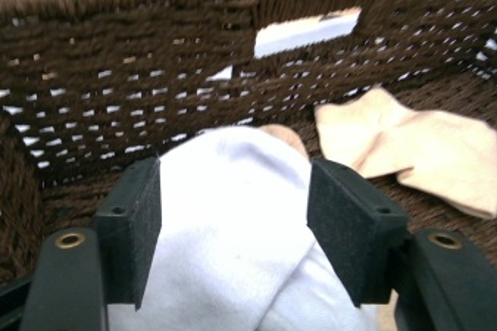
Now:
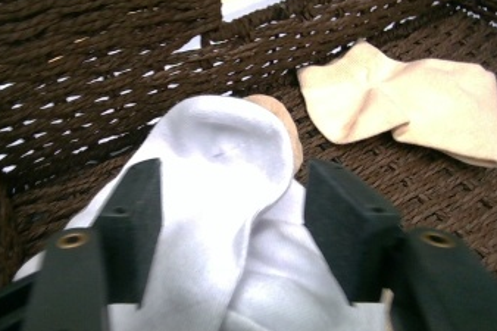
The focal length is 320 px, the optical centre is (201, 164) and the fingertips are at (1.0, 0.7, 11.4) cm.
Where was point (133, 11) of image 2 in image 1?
[178, 40]
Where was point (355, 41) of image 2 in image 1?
[371, 86]
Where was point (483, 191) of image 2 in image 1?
[477, 240]
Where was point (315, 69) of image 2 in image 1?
[331, 108]
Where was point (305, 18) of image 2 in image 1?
[327, 61]
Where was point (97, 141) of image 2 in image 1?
[124, 150]
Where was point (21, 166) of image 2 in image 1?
[54, 164]
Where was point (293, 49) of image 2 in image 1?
[313, 87]
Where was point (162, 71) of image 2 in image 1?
[194, 94]
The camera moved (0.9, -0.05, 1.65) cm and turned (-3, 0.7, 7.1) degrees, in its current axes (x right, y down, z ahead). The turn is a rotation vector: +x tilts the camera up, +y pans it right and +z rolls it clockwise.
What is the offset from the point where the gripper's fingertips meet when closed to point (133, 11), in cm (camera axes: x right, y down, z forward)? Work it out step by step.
Same point in image 1: (178, 40)
Lens distortion: small
Without the rotation = (178, 40) rotated by (3, -0.7, -7.1) degrees = (157, 24)
Disparity in x = 157 − 133 = 24 px
Pixels from centre = 157 − 201 = -44 px
Depth = (focal length × move right − pixels from centre × move ahead) ÷ disparity = (320 × 0.9 − (-44) × 1.65) ÷ 24 = (288 − (-72.6)) ÷ 24 = 360.6 ÷ 24 = 15.0 cm
Right of the camera = (x − centre x) × depth ÷ focal length = (133 − 201) × 15.0 ÷ 320 = -3.2 cm
Down from the camera = (y − centre y) × depth ÷ focal length = (11 − 164) × 15.0 ÷ 320 = -7.2 cm
Offset = (right, down, depth) − fingertips = (-3.2, -7.2, 15.0) − (1.0, 0.7, 11.4) = (-4.2, -7.9, 3.6) cm
If I closed now, would that point be between the fingertips? no
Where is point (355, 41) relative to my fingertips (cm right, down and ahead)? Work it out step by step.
Same point in image 1: (371, 86)
Lens distortion: small
Without the rotation = (371, 86) rotated by (3, -0.7, -7.1) degrees = (357, 48)
Disparity in y = 48 − 41 = 7 px, too small to triangulate
Depth ≈ 23.9 cm
Right of the camera = (x − centre x) × depth ÷ focal length = (355 − 201) × 23.9 ÷ 320 = 11.5 cm
Down from the camera = (y − centre y) × depth ÷ focal length = (41 − 164) × 23.9 ÷ 320 = -9.2 cm
Offset = (right, down, depth) − fingertips = (11.5, -9.2, 23.9) − (1.0, 0.7, 11.4) = (10.5, -9.9, 12.5) cm
If I closed now, would that point be between the fingertips? no
